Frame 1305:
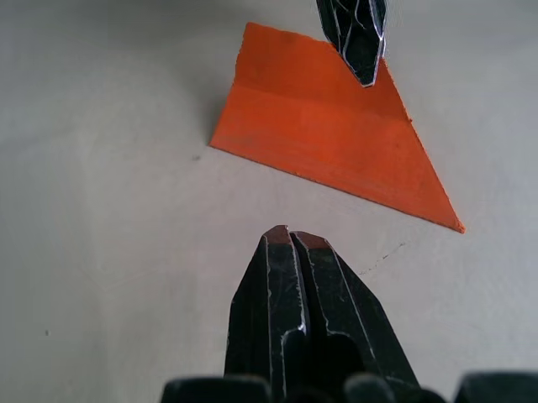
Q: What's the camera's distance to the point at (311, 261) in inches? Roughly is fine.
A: 3 inches, roughly.
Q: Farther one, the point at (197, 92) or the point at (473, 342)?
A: The point at (197, 92), by depth.
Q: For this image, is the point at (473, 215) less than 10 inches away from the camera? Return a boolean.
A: true
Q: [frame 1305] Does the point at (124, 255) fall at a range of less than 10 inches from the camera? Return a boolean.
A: true
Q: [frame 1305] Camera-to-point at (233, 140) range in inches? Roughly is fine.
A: That's 8 inches.
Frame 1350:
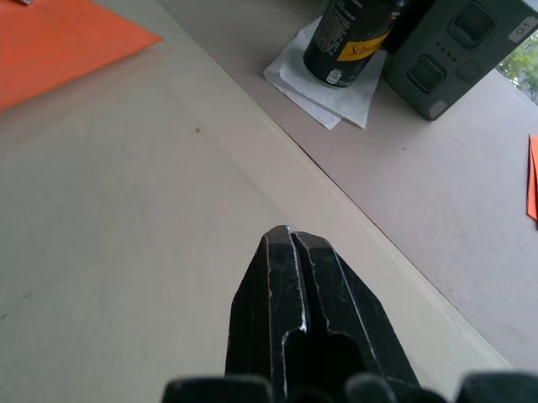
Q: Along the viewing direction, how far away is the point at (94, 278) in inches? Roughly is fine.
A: The depth is 7 inches.
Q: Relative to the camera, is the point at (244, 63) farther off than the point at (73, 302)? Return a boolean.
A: true
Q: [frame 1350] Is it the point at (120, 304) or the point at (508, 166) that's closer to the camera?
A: Looks like the point at (120, 304).
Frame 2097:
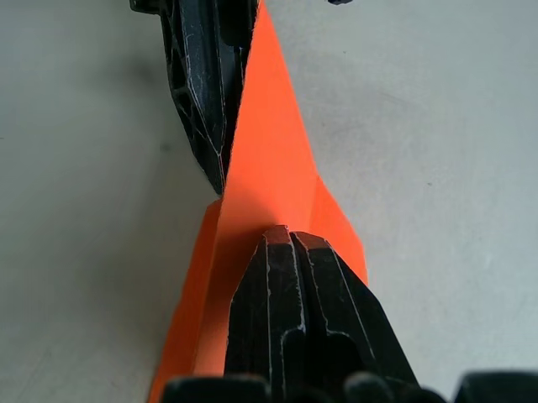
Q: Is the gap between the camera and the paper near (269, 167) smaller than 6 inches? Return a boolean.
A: true
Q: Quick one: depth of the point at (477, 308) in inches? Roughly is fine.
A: Looks like 6 inches.
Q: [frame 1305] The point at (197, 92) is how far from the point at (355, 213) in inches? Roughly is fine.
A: The distance is about 5 inches.
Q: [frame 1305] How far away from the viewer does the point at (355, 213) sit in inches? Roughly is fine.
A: Depth: 7 inches.
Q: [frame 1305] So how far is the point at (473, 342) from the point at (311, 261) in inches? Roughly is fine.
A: It's about 5 inches.
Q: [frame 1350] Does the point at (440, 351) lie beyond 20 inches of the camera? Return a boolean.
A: false
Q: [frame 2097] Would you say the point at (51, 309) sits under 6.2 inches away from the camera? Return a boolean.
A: true
